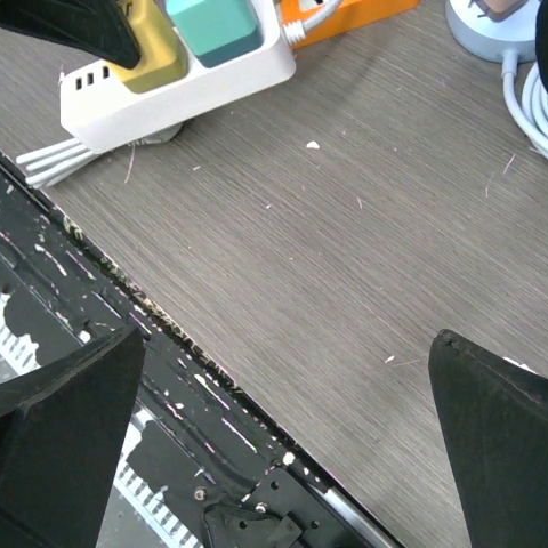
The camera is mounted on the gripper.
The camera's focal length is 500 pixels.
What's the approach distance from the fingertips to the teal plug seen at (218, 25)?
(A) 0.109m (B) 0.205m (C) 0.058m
B
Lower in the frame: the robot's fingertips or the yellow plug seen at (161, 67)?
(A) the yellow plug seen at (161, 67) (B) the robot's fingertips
B
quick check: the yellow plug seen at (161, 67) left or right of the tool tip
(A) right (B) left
B
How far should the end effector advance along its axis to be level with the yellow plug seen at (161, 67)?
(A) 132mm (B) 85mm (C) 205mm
C
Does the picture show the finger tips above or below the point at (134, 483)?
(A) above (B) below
A
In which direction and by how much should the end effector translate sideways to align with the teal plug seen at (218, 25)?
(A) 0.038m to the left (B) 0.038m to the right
A
